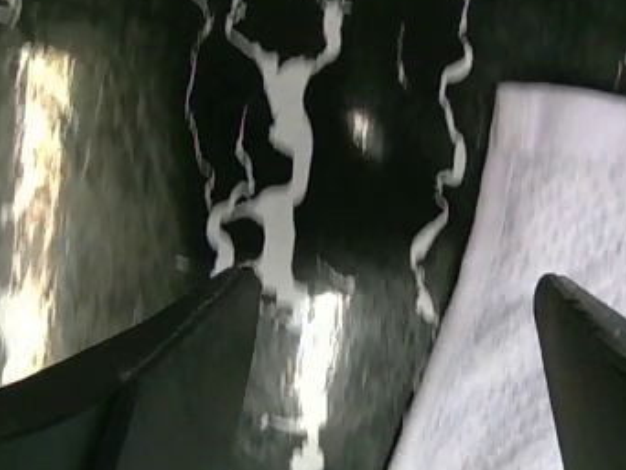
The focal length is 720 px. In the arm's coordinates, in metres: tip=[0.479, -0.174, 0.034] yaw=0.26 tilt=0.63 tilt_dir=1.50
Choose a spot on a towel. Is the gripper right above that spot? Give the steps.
Towel: pixel (592, 200)
Where the gripper would land: (378, 258)
Gap right in the picture ≈ 0.052 m
Gap up in the picture ≈ 0.013 m
Picture right, in the arm's axes = (cos(yaw), sin(yaw)) = (cos(0.26), sin(0.26)) = (0.966, 0.257)
Picture up, in the arm's axes = (-sin(yaw), cos(yaw)) = (-0.257, 0.966)
Move = gap right × picture right + gap up × picture up = 0.052 × (0.966, 0.257) + 0.013 × (-0.257, 0.966) = (0.047, 0.026) m
New position = tip + move = (0.479, -0.174) + (0.047, 0.026) = (0.526, -0.148) m
Distance to move = √(0.047² + 0.026²) = 0.054 m
Lined up (within 0.02 m)? 0.054 ≥ 0.02, so no
